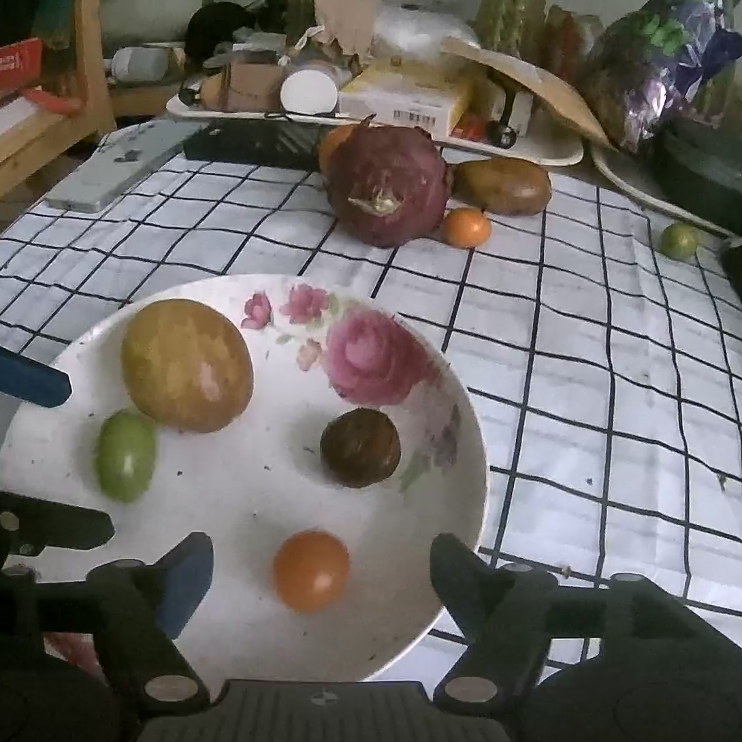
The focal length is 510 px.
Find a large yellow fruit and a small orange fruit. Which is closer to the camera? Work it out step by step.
Large yellow fruit: at (186, 365), depth ≈ 19.1 cm
Small orange fruit: at (310, 571), depth ≈ 16.6 cm
Comparison: 16.6 < 19.1
Answer: small orange fruit
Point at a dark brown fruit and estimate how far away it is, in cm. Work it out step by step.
Pixel: (360, 447)
Edges: (323, 461), (398, 435)
Size in pixels = √((398 − 323)² + (461 − 435)²) = 79 px
Physical size ≈ 3.1 cm
Distance from the camera = focal length × physical size / size in pixels = 510 × 3.1 / 79 = 20.0 cm
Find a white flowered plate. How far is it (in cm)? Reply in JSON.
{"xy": [438, 382], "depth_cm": 21.2}
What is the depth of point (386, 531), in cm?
19.5
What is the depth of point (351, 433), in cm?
20.0
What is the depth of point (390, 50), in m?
0.43
